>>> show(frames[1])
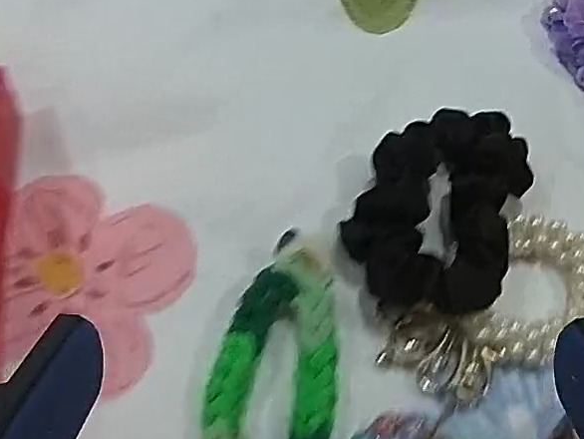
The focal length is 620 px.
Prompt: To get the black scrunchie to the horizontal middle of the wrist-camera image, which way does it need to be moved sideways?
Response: left

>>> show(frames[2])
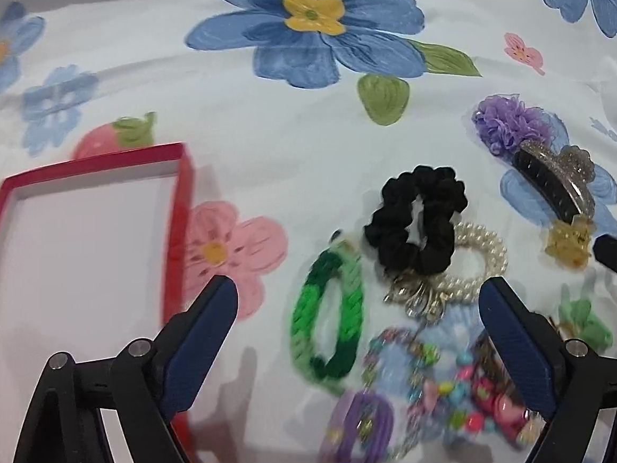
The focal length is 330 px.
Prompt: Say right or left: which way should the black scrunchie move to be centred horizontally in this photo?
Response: left

